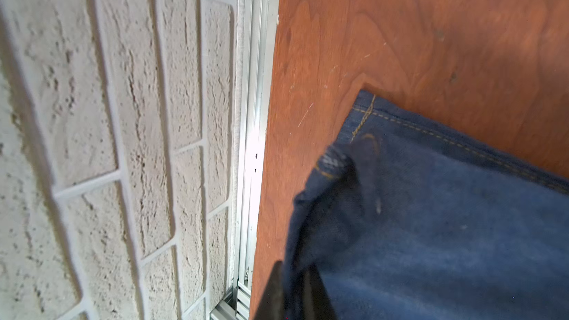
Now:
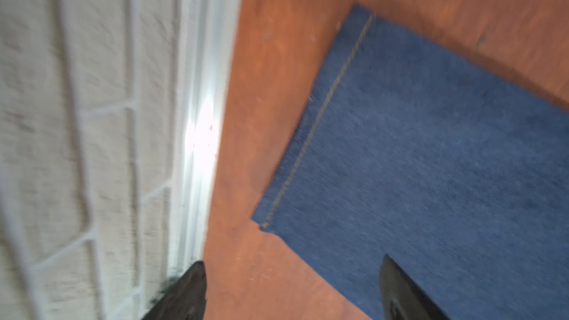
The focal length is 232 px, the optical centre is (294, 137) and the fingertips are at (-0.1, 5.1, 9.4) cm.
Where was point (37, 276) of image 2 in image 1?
[143, 268]
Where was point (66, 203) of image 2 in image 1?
[161, 216]
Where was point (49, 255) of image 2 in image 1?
[150, 253]
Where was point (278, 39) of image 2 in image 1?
[301, 89]
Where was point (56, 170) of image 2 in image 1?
[156, 191]
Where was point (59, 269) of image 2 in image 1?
[155, 266]
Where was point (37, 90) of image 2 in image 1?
[148, 139]
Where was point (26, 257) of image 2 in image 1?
[138, 253]
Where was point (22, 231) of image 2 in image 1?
[137, 234]
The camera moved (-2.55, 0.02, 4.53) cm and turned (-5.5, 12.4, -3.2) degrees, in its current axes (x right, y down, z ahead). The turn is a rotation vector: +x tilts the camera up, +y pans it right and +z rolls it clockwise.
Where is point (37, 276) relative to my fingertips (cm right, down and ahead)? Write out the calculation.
In image 1: (143, 268)
Lens distortion: small
Corrected for the turn = (143, 268) rotated by (5.5, -12.4, 3.2) degrees = (61, 250)
Parallax in y = 250 - 276 = -26 px
Pixels from centre = 250 - 137 = 113 px
Depth = (focal length · move down - pixels from centre · move ahead) / parallax = (232 · 0.02 - 113 · 4.53) / (-26) = (4.64 - 511.89) / (-26) = -507.25 / (-26) = 19.5 cm
Right of the camera ≈ -21.8 cm
Down from the camera ≈ 11.0 cm
Offset = (right, down, depth) - fingertips = (-21.8, 11.0, 19.5) - (-0.1, 5.1, 9.4) = (-21.7, 5.9, 10.1) cm
Between the fingers? no
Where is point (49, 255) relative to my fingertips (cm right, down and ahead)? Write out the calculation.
In image 1: (150, 253)
Lens distortion: small
Corrected for the turn = (150, 253) rotated by (5.5, -12.4, 3.2) degrees = (70, 234)
Parallax in x = 70 - 49 = 21 px
Pixels from centre = 70 - 294 = -224 px
Depth = (focal length · move right - pixels from centre · move ahead) / parallax = (232 · (-2.55) - (-224) · 4.53) / 21 = (-591.6 - (-1014.72)) / 21 = 423.12 / 21 = 20.1 cm
Right of the camera ≈ -21.4 cm
Down from the camera ≈ 9.6 cm
Offset = (right, down, depth) - fingertips = (-21.4, 9.6, 20.1) - (-0.1, 5.1, 9.4) = (-21.3, 4.5, 10.7) cm
Between the fingers? no
